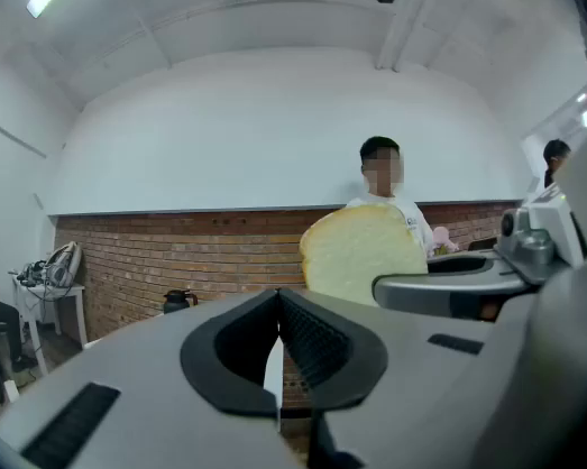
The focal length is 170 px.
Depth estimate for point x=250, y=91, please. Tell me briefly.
Close to 38.2 inches.

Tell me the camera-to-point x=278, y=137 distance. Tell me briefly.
The depth is 36.9 inches.

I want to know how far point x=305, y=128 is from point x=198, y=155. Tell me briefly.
That's roughly 28.3 inches.

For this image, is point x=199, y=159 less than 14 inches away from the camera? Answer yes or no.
No.

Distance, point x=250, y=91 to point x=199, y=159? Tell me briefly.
About 26.4 inches apart.

